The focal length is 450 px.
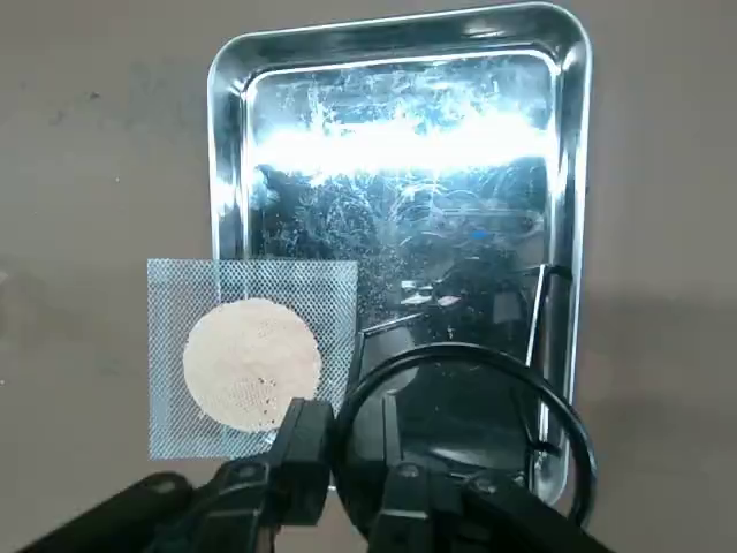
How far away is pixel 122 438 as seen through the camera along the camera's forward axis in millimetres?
329

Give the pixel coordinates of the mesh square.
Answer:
(173, 300)

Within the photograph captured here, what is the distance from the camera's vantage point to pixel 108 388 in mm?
327

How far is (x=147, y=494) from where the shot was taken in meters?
0.089

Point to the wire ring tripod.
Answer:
(468, 415)

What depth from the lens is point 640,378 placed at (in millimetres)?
235

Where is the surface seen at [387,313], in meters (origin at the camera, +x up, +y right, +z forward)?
(-0.020, 0.009, 0.266)

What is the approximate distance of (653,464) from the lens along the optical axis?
0.239m

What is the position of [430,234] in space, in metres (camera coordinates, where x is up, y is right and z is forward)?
(0.027, 0.033, 0.254)

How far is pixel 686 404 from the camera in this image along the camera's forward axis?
0.231 metres

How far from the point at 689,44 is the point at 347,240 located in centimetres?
19.7

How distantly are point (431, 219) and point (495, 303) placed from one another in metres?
0.059

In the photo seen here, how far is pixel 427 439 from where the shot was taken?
269mm

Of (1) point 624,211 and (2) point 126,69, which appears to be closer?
(1) point 624,211

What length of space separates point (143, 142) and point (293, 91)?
0.366 feet

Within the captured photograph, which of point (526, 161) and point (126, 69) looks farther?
point (126, 69)

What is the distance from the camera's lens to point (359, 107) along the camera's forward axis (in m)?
0.255

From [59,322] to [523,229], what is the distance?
0.334 m

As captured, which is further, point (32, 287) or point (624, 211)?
point (32, 287)
